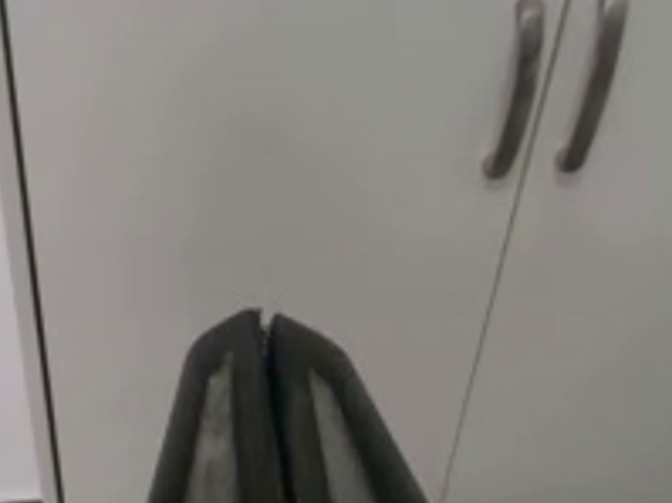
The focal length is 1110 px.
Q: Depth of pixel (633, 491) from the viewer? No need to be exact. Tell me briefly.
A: Around 30 inches.
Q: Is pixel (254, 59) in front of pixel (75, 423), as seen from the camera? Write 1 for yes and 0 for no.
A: 1
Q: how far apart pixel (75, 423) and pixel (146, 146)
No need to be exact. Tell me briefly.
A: Roughly 7 inches in a straight line.
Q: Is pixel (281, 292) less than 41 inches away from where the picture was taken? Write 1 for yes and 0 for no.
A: 1
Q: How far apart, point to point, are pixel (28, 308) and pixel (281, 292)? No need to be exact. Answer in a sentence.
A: My estimate is 5 inches.
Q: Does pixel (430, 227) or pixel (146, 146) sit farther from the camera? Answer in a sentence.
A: Pixel (430, 227) is the more distant one.
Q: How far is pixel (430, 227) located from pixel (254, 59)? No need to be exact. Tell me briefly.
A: Around 6 inches, point to point.
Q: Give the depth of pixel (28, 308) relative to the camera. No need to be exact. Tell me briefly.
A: Roughly 21 inches from the viewpoint.
